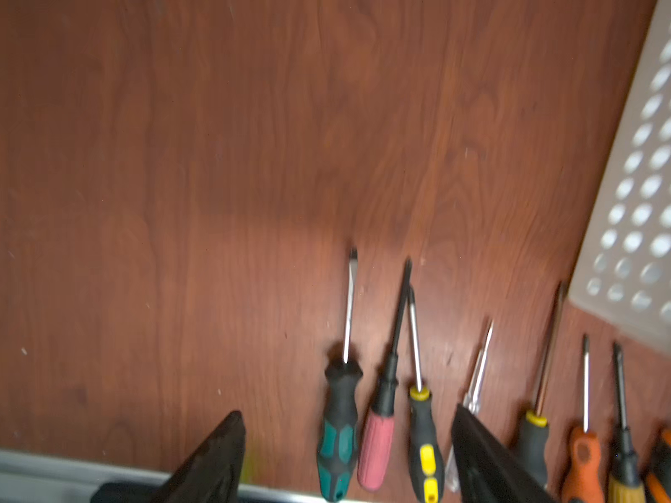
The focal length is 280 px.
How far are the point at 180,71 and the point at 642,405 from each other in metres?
0.417

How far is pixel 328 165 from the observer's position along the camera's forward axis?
0.646 ft

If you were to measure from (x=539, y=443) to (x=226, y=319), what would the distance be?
25.0 cm

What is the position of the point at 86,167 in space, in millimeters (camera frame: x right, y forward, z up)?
(-170, 204, 54)

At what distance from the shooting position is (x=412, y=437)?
20.7 cm

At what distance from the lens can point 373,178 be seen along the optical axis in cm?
19.7

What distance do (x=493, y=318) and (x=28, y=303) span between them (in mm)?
345

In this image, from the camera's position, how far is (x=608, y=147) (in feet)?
0.616

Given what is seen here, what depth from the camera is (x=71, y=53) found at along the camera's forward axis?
195 millimetres

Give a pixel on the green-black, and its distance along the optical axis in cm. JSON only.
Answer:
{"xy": [337, 435], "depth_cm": 19.9}

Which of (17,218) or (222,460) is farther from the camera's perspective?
(17,218)

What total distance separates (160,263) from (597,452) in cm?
35.3

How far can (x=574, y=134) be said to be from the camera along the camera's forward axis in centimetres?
18.8

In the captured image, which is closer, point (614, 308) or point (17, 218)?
point (614, 308)

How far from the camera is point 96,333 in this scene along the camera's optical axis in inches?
8.62

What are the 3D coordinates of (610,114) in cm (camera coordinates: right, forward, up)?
(18.8, 18.5, 8.7)

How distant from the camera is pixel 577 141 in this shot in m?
0.188

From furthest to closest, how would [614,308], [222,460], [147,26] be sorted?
[147,26] → [614,308] → [222,460]
